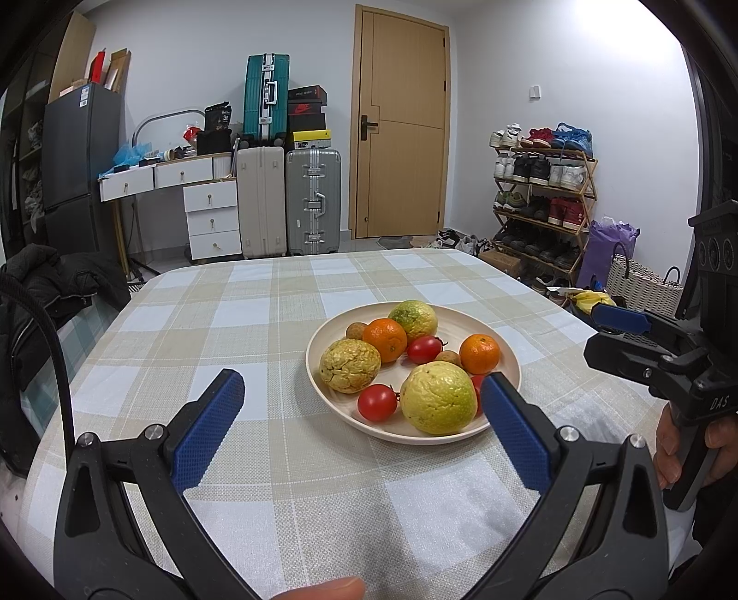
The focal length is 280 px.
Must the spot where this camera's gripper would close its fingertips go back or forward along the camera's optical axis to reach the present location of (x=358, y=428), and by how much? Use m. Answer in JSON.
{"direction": "forward", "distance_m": 0.084}

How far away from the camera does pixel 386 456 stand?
210 mm

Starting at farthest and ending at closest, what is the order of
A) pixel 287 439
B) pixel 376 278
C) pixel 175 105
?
pixel 175 105
pixel 376 278
pixel 287 439

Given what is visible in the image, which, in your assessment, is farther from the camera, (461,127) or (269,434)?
(461,127)

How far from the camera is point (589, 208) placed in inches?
54.22

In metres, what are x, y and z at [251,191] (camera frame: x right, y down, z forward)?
(-0.951, -0.845, 2.207)

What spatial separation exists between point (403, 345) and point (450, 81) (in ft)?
11.71

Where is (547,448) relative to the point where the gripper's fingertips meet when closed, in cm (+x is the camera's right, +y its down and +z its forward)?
(4.9, 0.7, -7.6)

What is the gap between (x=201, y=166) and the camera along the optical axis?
1.97m

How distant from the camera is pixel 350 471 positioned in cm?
19.5

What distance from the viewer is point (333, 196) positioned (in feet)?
8.01

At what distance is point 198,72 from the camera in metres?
1.80

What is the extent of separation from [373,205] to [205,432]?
3149 mm

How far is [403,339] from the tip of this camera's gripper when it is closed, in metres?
0.19

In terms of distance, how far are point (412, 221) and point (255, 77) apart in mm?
2347

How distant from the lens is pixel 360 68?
7.636 feet

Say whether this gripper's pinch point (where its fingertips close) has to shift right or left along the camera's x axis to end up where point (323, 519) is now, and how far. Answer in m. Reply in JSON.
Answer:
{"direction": "left", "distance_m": 0.028}

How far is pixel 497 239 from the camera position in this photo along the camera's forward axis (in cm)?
207.6

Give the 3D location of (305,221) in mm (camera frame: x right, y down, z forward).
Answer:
(-511, -616, 2470)

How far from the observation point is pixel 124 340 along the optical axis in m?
0.32

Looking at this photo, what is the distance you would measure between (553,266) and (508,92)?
1793mm

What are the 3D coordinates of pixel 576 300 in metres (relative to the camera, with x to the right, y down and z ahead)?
(0.836, 0.039, 0.881)

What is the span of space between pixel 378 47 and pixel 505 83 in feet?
4.58

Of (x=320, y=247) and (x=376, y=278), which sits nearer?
(x=376, y=278)

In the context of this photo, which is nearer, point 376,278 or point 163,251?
point 376,278

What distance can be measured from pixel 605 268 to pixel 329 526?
162.5 centimetres

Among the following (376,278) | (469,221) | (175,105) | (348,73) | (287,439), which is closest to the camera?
(287,439)
